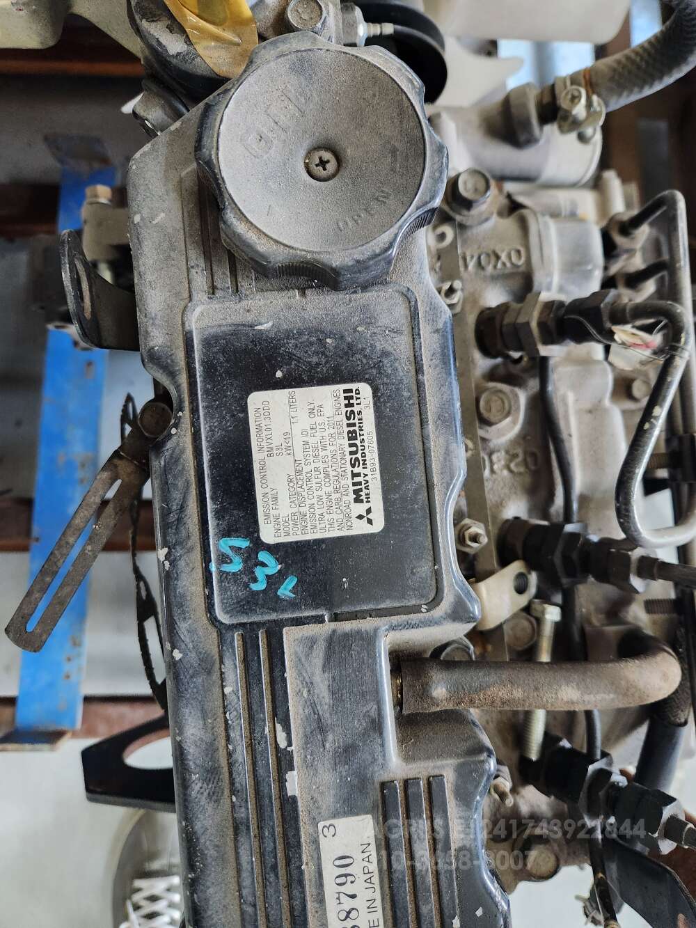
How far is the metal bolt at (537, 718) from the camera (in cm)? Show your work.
Edges: (546, 603), (536, 760)
Actual span ≈ 6.1 cm
Span in pixels = √((546 - 536)² + (760 - 603)²) = 157 px
Focal length ≈ 620 px
Depth = focal length × actual span / span in pixels = 620 × 6.1 / 157 = 24.1 cm
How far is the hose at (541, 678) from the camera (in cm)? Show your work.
Edges: (402, 692), (682, 672)
Actual span ≈ 10.2 cm
Span in pixels = √((682 - 402)² + (692 - 672)²) = 281 px
Depth = focal length × actual span / span in pixels = 620 × 10.2 / 281 = 22.5 cm
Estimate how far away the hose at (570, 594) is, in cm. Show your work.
Edges: (550, 359), (590, 759)
Actual span ≈ 16.3 cm
Span in pixels = √((590 - 550)² + (759 - 359)²) = 402 px
Depth = focal length × actual span / span in pixels = 620 × 16.3 / 402 = 25.1 cm
